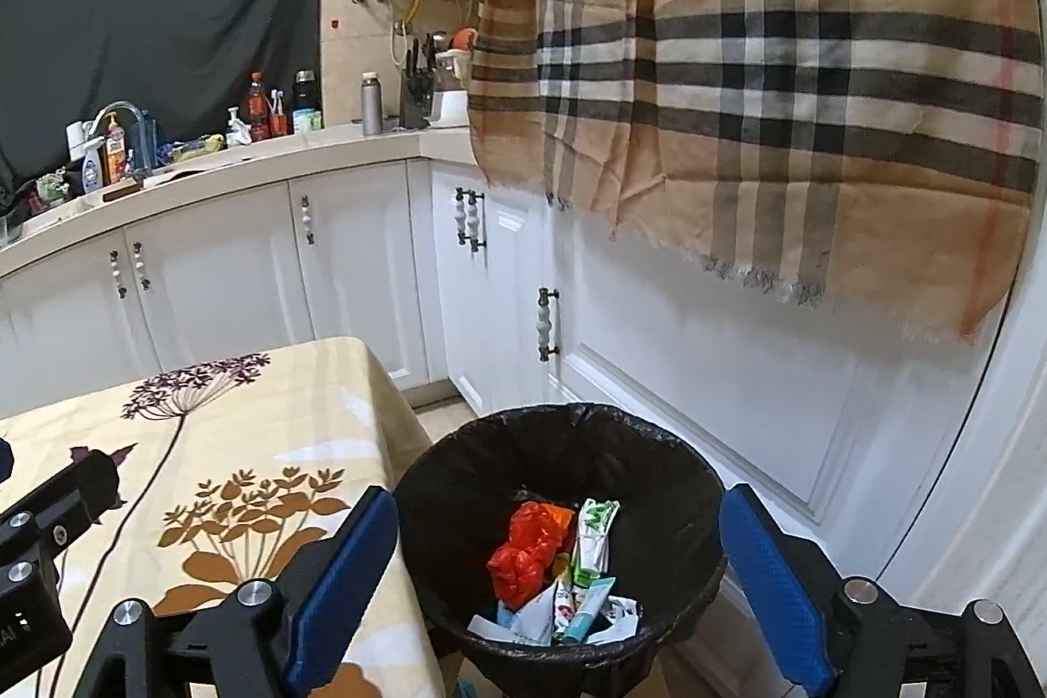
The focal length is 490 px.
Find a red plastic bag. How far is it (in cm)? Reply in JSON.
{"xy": [538, 528], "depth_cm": 41.4}
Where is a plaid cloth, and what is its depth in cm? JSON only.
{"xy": [781, 65], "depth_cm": 26.1}
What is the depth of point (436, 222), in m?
1.16
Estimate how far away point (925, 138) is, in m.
0.20
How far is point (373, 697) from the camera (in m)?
0.16
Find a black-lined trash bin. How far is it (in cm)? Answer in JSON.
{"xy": [459, 496], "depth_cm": 43.2}
